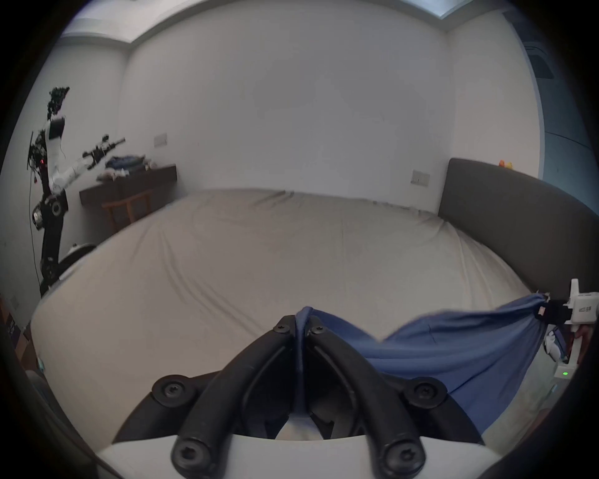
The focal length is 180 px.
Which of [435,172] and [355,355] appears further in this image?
[435,172]

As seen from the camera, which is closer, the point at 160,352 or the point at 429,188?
the point at 160,352

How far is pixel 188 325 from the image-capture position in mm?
284

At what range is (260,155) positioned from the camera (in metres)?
1.16

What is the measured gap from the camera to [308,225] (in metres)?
0.76

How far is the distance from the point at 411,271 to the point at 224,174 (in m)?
1.34

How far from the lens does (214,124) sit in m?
1.05

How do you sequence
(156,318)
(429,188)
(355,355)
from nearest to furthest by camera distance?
1. (355,355)
2. (156,318)
3. (429,188)

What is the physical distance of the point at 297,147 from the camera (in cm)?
112.2

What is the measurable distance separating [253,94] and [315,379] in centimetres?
143.7

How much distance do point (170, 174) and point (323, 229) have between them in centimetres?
134.7

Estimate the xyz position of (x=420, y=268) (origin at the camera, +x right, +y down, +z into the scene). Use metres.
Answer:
(0.407, 0.096, 0.506)

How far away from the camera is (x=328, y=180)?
1.22 metres

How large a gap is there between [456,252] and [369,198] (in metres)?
0.76

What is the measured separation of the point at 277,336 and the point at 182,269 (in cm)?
47.1

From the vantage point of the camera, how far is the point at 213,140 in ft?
3.62

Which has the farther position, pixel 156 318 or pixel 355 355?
pixel 156 318

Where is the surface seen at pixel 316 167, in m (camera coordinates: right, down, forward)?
(0.115, -0.512, 1.180)

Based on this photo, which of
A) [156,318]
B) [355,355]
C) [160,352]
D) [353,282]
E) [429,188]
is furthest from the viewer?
[429,188]

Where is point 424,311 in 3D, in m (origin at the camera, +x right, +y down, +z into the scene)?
(0.309, 0.175, 0.347)

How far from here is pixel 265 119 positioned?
1033mm

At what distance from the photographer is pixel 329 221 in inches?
31.94

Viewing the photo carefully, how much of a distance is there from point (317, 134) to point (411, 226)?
84.0cm
